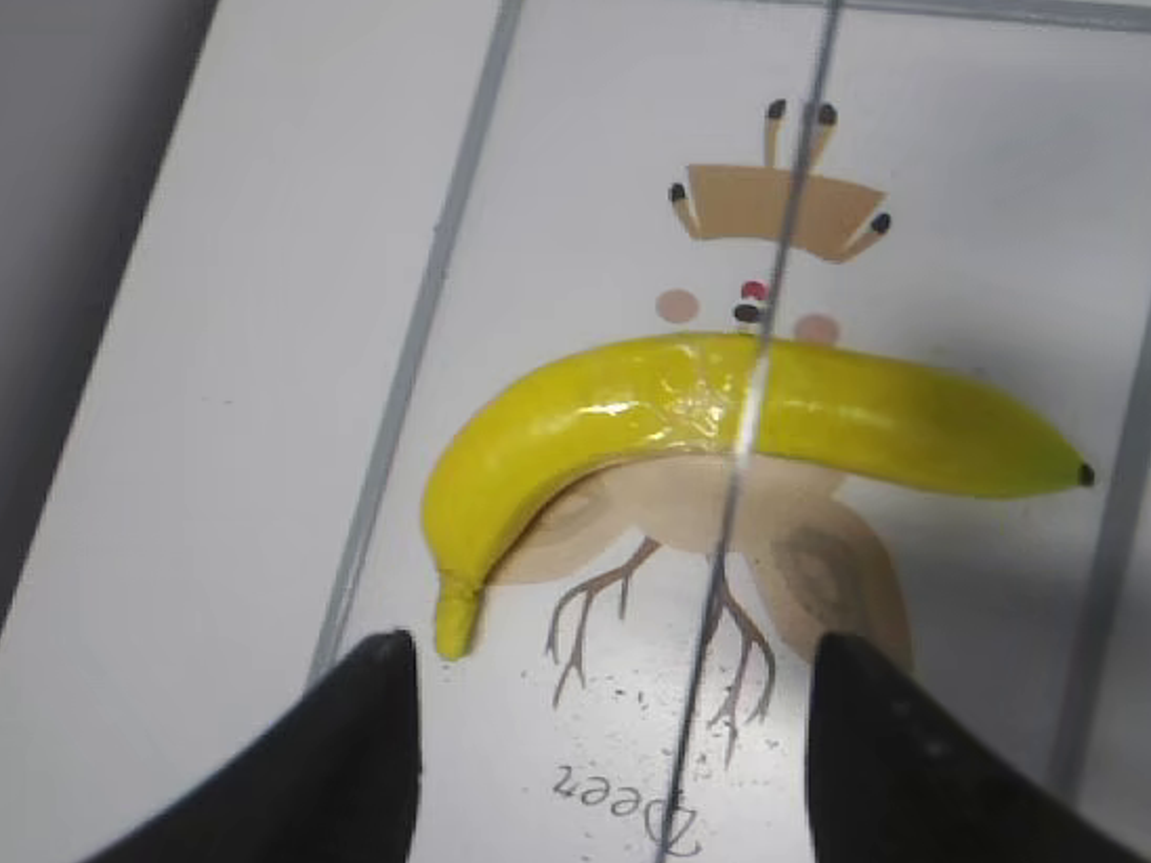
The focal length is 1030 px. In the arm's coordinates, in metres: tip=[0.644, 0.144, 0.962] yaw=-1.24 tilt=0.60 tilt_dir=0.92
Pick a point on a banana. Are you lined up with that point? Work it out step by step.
Banana: pixel (879, 416)
Where the gripper would land if it went straight down: (834, 638)
Offset right in the picture ≈ 0.017 m
Offset up in the picture ≈ 0.058 m
Picture right, in the arm's axes = (cos(yaw), sin(yaw)) = (cos(-1.24), sin(-1.24)) = (0.325, -0.946)
Picture up, in the arm's axes = (-sin(yaw), cos(yaw)) = (0.946, 0.325)
Move = offset right × picture right + offset up × picture up = 0.017 × (0.325, -0.946) + 0.058 × (0.946, 0.325) = (0.060, 0.003) m
Target = tip + move = (0.644, 0.144) + (0.060, 0.003) = (0.704, 0.147) m
Length of the move = √(0.060² + 0.003²) = 0.060 m
Lined up (within 0.02 m)? 0.060 ≥ 0.02, so no
